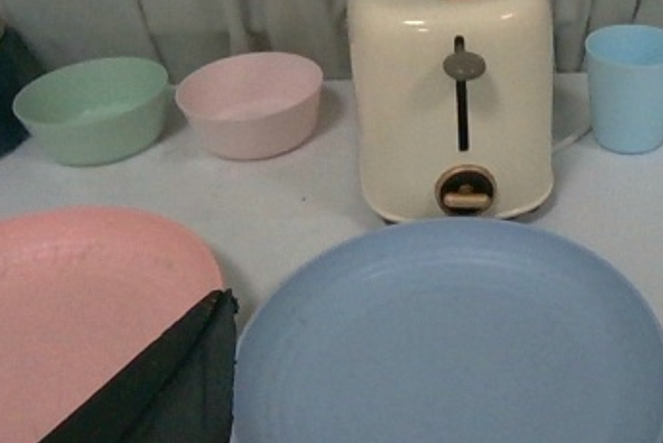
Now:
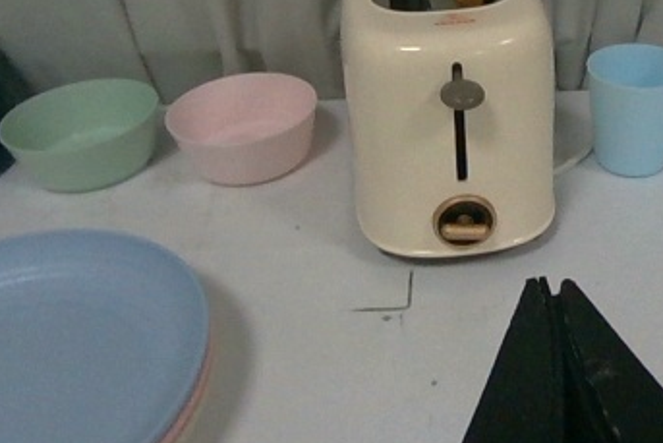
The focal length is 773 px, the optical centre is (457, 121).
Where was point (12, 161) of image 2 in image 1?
[26, 135]
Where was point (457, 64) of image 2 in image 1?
[459, 37]
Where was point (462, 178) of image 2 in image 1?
[464, 149]
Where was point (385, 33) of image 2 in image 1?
[390, 8]
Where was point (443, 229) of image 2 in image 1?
[445, 197]
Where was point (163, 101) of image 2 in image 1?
[172, 79]
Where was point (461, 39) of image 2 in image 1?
[463, 14]
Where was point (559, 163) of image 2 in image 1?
[557, 139]
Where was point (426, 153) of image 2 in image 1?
[429, 124]
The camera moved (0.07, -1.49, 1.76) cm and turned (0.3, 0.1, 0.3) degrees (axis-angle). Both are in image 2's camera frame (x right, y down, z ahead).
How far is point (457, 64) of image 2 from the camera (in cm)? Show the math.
Same point in image 1: (459, 37)
Lens distortion: small
Without the rotation = (459, 37) rotated by (-0.3, -0.1, -0.3) degrees = (457, 41)
Parallax in y = 41 - 64 = -23 px
Pixels from centre = 41 - 121 = -80 px
Depth = (focal length · move down - pixels from centre · move ahead) / parallax = (773 · (-1.49) - (-80) · 1.76) / (-23) = (-1151.77 - (-140.8)) / (-23) = -1010.97 / (-23) = 44.0 cm
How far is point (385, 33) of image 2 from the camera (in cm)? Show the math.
Same point in image 1: (390, 8)
Lens distortion: small
Without the rotation = (390, 8) rotated by (-0.3, -0.1, -0.3) degrees = (388, 12)
Parallax in y = 12 - 33 = -21 px
Pixels from centre = 12 - 121 = -109 px
Depth = (focal length · move down - pixels from centre · move ahead) / parallax = (773 · (-1.49) - (-109) · 1.76) / (-21) = (-1151.77 - (-191.84)) / (-21) = -959.93 / (-21) = 45.7 cm
